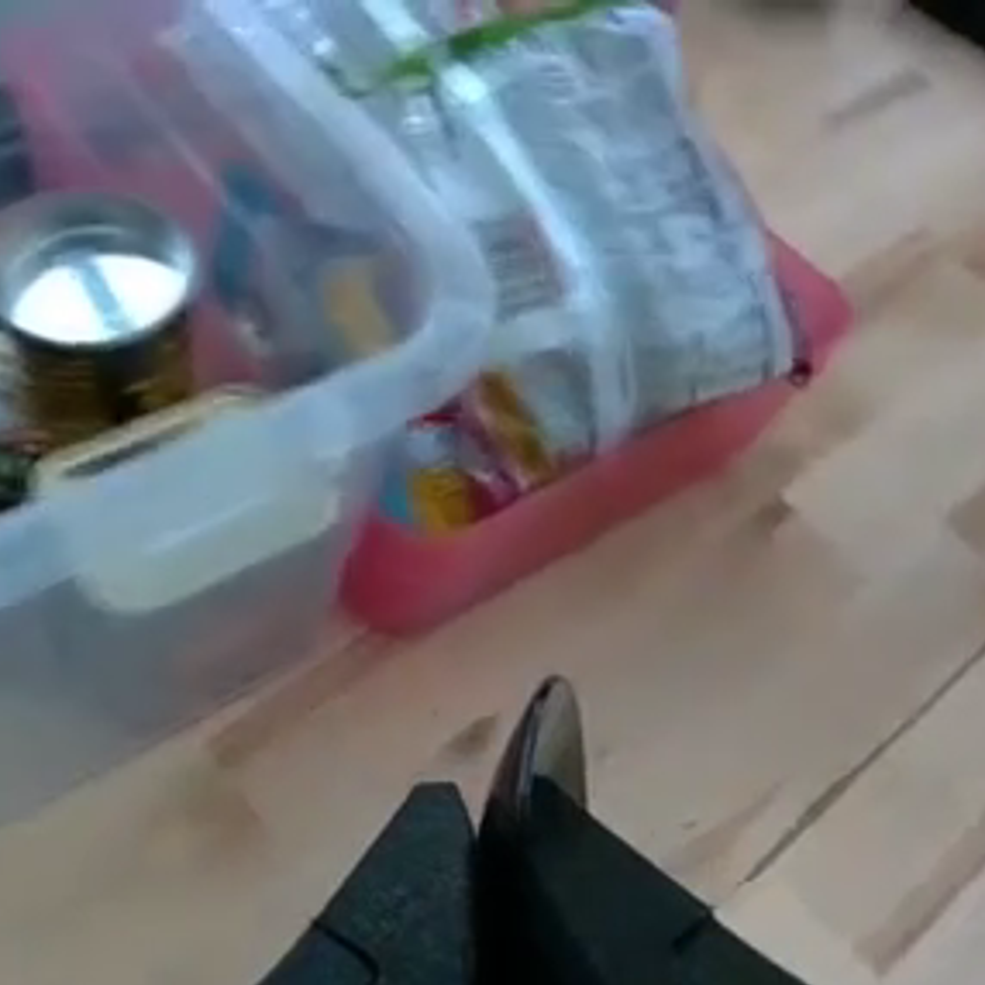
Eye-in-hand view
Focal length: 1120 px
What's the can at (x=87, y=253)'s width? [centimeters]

~4.6 cm.

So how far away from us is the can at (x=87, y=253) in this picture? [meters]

~0.278 m.

